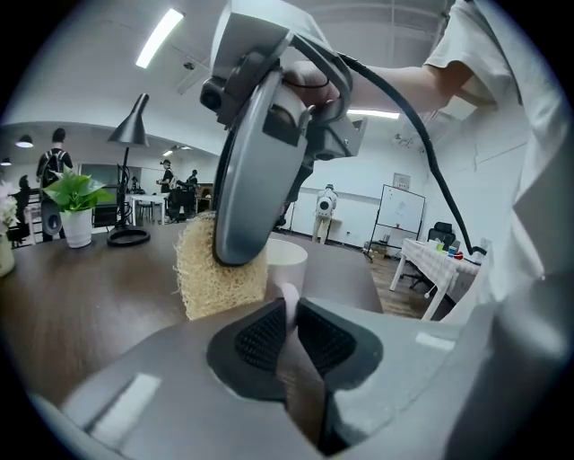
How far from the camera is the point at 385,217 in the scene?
280.7 centimetres

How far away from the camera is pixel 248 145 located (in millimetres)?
61

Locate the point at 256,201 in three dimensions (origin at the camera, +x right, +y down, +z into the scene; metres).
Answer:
(-0.019, -0.017, 0.075)

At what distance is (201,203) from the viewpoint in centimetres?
397.4

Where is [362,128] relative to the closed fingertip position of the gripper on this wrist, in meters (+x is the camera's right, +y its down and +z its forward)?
(0.079, -0.175, 0.014)

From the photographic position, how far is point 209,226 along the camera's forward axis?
80 millimetres

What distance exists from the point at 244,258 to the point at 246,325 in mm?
44

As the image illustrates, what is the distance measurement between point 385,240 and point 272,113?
12.740ft

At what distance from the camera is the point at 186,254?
71 mm

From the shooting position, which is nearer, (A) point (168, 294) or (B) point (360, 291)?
(A) point (168, 294)

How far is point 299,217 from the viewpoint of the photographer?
4.052 meters

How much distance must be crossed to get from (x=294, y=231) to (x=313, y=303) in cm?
409.4

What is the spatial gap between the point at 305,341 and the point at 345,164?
399.1cm

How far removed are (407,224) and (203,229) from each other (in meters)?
3.874

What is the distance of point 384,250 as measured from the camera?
3057mm

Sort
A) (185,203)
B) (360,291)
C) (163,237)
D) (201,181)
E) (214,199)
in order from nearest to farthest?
1. (214,199)
2. (360,291)
3. (163,237)
4. (185,203)
5. (201,181)

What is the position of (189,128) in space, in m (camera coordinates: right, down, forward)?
(-2.462, -2.565, 2.433)

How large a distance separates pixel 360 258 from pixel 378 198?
3448 millimetres

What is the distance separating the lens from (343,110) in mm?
86

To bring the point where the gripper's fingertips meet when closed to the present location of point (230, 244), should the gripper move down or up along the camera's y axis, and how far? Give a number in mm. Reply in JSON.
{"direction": "up", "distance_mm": 46}

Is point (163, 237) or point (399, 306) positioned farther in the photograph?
point (399, 306)

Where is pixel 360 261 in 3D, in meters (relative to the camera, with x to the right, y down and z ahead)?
(0.241, 0.101, 0.420)

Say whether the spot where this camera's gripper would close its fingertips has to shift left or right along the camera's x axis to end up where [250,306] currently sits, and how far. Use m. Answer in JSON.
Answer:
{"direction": "left", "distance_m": 0.034}

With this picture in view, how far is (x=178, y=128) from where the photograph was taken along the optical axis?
220.1 centimetres

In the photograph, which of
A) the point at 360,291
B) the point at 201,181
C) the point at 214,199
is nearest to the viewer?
the point at 214,199

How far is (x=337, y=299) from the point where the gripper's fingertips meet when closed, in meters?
0.145
